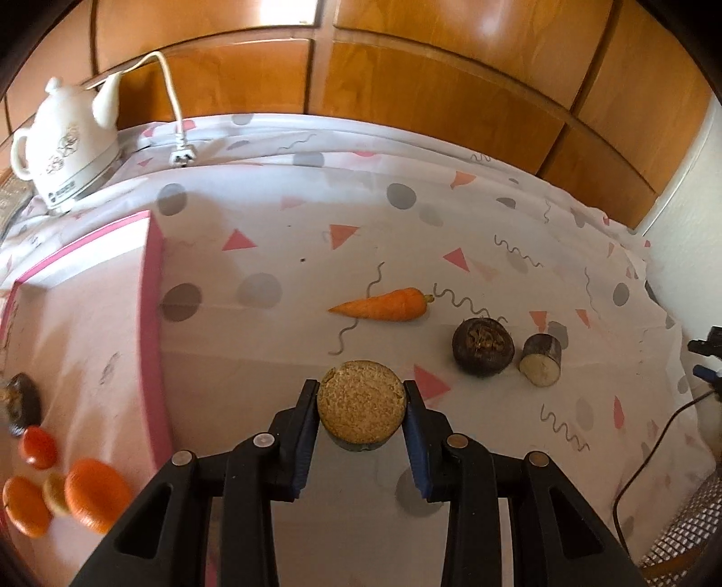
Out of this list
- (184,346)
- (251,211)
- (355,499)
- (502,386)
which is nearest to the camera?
(355,499)

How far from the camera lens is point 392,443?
0.457ft

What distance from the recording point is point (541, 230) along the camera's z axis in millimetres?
278

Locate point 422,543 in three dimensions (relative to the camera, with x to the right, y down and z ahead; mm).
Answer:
(34, 121, 107)

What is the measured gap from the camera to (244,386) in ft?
0.460

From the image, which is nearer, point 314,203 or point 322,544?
point 322,544

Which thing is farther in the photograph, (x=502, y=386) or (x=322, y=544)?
(x=502, y=386)

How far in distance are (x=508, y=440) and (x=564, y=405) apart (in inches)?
2.82

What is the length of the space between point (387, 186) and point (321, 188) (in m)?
0.066

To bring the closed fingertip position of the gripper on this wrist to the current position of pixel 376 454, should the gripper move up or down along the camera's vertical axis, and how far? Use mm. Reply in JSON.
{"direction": "down", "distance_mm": 40}

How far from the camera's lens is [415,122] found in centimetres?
31.8

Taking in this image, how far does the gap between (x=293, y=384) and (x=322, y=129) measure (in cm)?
31.5

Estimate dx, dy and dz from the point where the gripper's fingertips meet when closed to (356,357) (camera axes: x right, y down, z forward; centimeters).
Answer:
(-0.1, -0.9, 3.4)

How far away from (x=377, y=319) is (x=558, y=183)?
465 mm

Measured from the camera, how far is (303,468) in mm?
74

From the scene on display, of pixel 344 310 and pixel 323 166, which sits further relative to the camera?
pixel 323 166

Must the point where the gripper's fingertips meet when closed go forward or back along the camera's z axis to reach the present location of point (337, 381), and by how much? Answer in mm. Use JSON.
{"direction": "back", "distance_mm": 28}

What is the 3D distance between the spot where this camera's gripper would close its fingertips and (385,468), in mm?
49

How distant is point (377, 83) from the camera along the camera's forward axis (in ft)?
0.887

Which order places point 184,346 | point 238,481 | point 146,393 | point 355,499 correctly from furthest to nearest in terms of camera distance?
1. point 184,346
2. point 355,499
3. point 146,393
4. point 238,481

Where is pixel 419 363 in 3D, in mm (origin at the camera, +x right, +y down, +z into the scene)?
(38, 31, 170)

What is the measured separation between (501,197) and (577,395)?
233 millimetres

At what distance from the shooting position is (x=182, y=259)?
0.175 metres

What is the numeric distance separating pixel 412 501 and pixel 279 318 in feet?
0.436

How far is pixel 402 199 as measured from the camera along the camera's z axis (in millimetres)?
256

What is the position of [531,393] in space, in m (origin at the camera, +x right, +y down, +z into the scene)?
(0.129, 0.058, 0.173)

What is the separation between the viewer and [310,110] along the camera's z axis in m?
0.303
